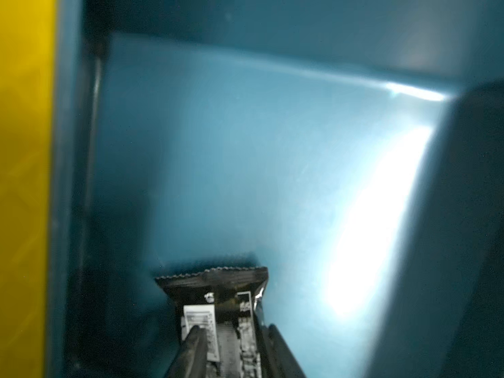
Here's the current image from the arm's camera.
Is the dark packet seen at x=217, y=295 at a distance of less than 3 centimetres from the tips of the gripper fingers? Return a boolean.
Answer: True
